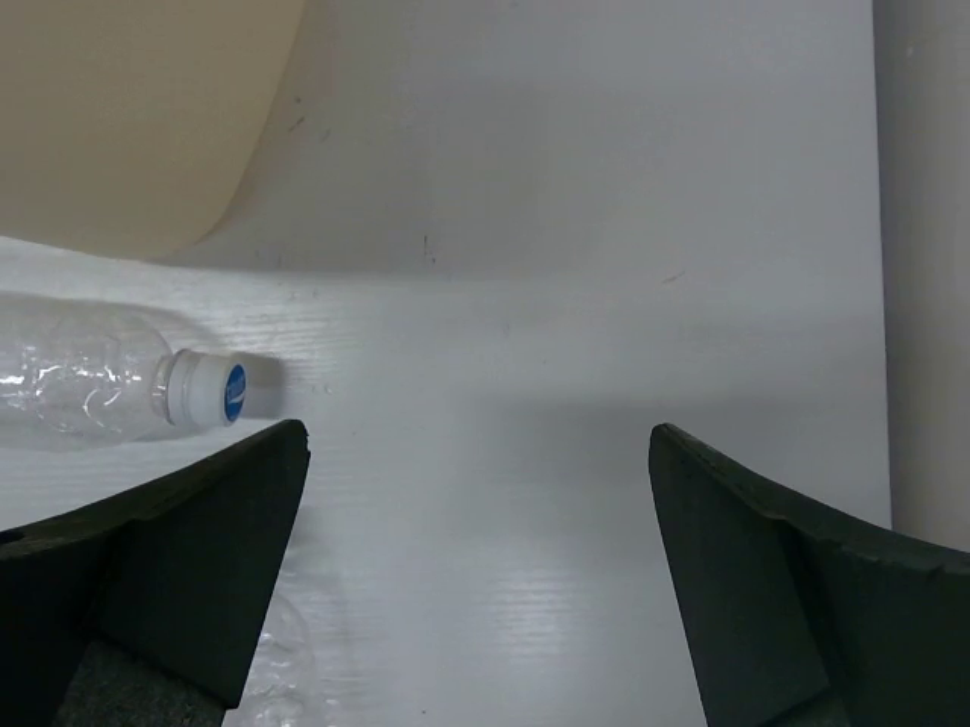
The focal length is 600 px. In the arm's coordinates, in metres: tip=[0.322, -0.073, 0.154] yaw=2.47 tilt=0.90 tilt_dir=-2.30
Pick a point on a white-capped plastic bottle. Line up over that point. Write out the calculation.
White-capped plastic bottle: at (93, 379)
Spot straight below the gripper: (470, 407)
Offset right in the picture: about -0.178 m
Offset up in the picture: about 0.014 m
Picture right, in the arm's axes = (cos(yaw), sin(yaw)) = (cos(2.47), sin(2.47)) = (-0.783, 0.622)
Picture up, in the arm's axes = (-sin(yaw), cos(yaw)) = (-0.622, -0.783)
Move = offset right * picture right + offset up * picture up = -0.178 * (-0.783, 0.622) + 0.014 * (-0.622, -0.783) = (0.131, -0.122) m
Target = tip + move = (0.322, -0.073) + (0.131, -0.122) = (0.453, -0.195) m
Distance to move = sqrt(0.131^2 + (-0.122)^2) = 0.179 m
Lined up before moving (within 0.02 m)? 0.179 >= 0.02, so no
